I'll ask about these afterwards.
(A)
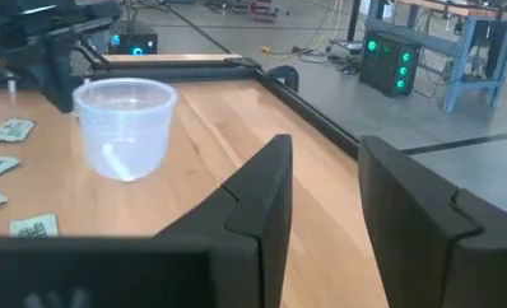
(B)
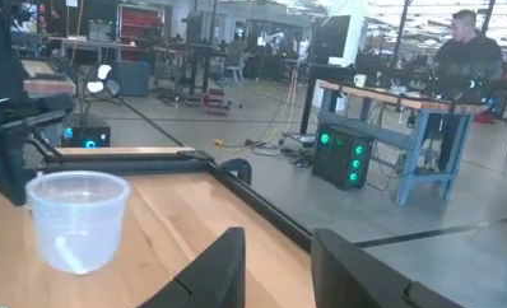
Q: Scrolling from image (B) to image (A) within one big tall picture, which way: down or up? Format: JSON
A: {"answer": "down"}
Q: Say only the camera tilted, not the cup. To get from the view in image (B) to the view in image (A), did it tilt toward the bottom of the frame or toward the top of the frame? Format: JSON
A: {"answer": "toward the bottom of the frame"}
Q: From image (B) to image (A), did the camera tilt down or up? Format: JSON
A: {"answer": "down"}
